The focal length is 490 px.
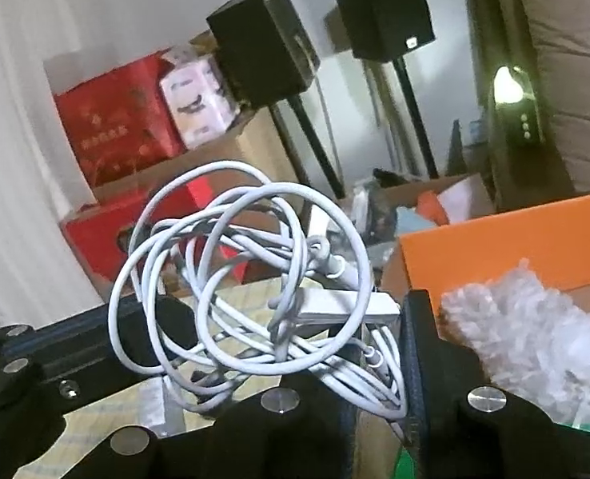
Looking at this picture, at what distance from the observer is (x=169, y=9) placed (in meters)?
1.203

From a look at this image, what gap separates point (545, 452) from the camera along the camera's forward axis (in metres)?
0.062

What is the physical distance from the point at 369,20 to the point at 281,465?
0.990m

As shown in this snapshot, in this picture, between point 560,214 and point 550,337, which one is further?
point 560,214

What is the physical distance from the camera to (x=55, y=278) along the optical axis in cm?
85.3

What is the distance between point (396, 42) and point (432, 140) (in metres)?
0.366

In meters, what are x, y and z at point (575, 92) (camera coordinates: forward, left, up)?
(0.753, -0.500, 0.258)

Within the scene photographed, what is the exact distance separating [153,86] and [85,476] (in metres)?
0.950

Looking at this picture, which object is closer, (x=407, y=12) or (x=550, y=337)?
(x=550, y=337)

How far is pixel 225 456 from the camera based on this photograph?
0.237 ft

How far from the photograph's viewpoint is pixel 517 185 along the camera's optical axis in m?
0.619

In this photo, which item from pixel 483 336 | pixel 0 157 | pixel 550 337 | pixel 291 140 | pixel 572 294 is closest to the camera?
pixel 550 337

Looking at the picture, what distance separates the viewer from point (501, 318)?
0.342 m

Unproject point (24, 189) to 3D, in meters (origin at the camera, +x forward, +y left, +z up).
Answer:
(0.811, 0.505, 0.075)

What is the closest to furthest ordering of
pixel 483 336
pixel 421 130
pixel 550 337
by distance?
pixel 550 337, pixel 483 336, pixel 421 130

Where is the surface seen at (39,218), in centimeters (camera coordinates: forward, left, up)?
(83.5, 48.1, 2.4)

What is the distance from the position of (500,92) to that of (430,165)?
1.608 feet

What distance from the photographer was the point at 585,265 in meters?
0.391

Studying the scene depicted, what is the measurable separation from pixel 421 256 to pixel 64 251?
715mm

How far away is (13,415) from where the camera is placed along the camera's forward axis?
0.280 feet

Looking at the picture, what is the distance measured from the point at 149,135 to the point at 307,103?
0.439m

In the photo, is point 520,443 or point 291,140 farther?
point 291,140

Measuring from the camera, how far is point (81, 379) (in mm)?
105
